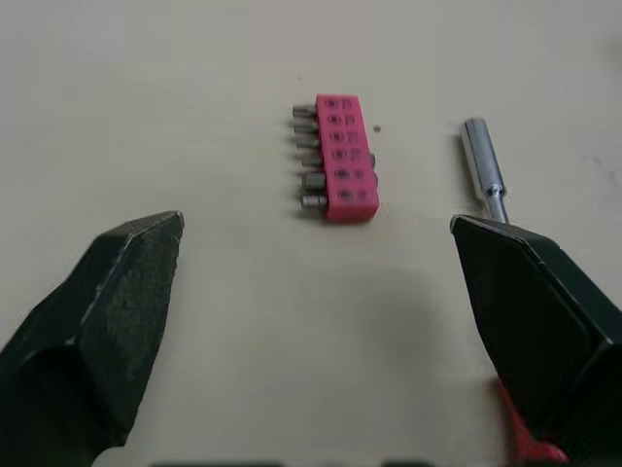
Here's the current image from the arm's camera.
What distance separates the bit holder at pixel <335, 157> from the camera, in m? approx. 0.115m
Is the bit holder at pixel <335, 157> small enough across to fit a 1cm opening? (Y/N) N
